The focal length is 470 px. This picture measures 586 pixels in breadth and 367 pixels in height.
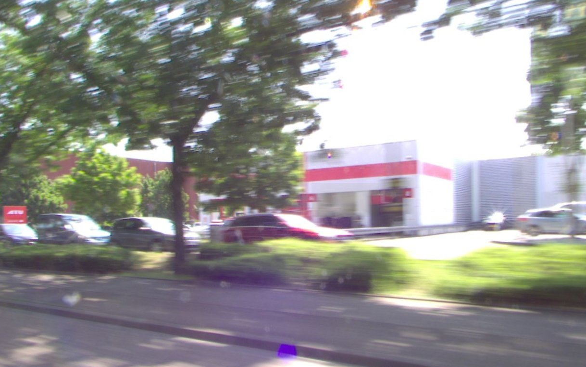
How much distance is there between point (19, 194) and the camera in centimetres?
5475

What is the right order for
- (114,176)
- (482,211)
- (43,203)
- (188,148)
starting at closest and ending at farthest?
1. (188,148)
2. (114,176)
3. (482,211)
4. (43,203)

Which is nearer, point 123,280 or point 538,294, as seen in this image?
point 538,294

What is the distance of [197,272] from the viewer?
10.9m

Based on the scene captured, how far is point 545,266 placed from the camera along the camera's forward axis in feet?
28.1

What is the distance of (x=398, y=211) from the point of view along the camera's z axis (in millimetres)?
11435

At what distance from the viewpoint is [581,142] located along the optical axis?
21.4m

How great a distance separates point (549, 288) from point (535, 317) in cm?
64

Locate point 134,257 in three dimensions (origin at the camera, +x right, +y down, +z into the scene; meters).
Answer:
(-4.81, 2.16, 14.35)

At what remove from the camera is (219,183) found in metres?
27.2

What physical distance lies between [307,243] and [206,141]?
3757 millimetres

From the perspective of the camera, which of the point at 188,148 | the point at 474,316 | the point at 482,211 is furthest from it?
the point at 482,211

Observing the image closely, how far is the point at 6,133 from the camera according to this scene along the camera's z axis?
61.4 ft

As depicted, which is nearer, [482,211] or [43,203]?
[482,211]

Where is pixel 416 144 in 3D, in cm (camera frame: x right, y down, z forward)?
(939, -277, 3582)

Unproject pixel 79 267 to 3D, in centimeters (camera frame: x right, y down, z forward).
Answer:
(-621, 235, 1380)

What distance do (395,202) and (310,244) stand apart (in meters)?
2.68

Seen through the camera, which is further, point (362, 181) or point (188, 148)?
point (362, 181)

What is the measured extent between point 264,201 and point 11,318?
17.7m

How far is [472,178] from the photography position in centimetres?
4947

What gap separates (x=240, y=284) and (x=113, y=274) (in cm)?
439

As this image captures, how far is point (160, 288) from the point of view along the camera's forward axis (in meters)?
10.1

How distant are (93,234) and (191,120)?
11038 mm
